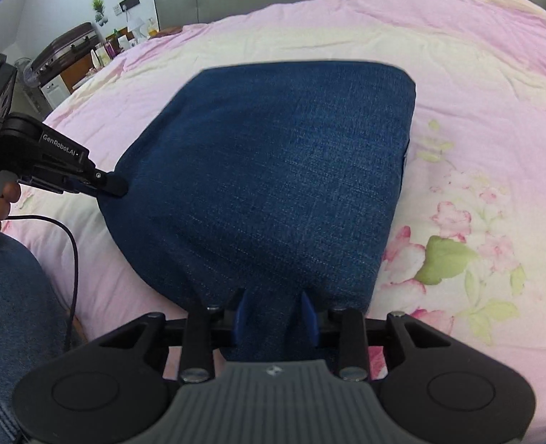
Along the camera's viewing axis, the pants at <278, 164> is 16.3 cm out.
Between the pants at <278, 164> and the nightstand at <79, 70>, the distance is 193.5 cm.
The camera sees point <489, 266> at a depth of 14.2 cm.
